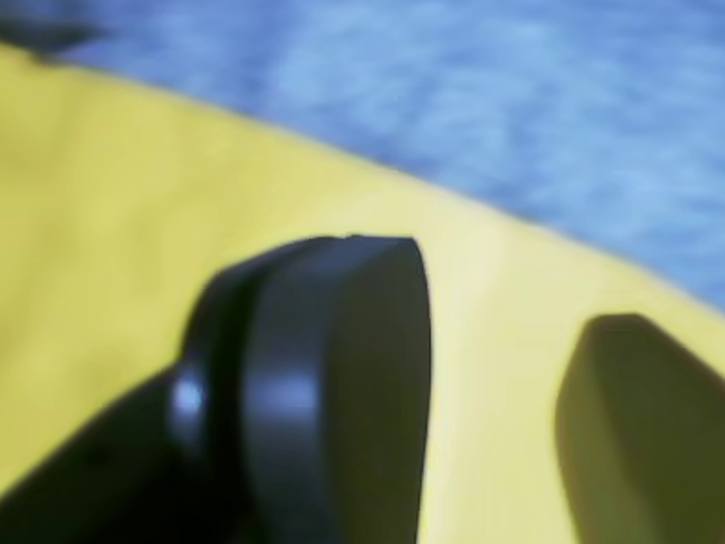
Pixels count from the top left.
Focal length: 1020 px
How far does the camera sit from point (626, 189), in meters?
0.153 meters
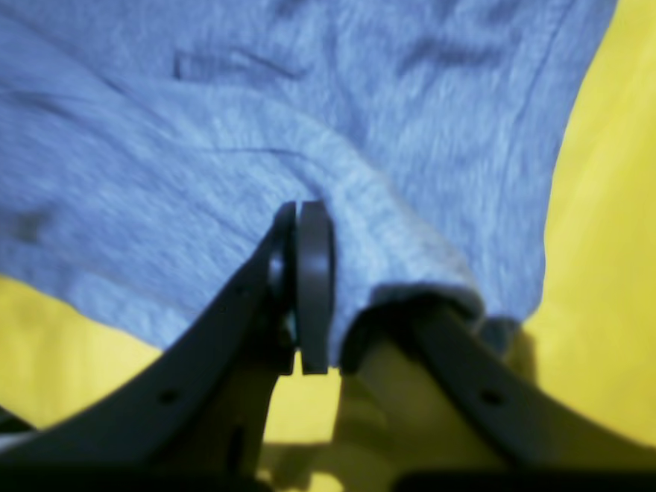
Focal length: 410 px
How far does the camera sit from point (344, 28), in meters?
0.182 meters
